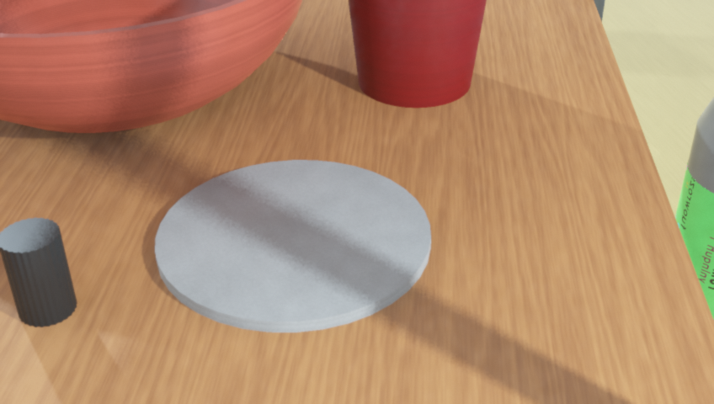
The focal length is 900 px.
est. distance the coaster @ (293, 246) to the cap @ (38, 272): 7.6 centimeters
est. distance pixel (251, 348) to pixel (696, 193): 28.2 centimeters
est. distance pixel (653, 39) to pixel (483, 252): 65.6 centimeters
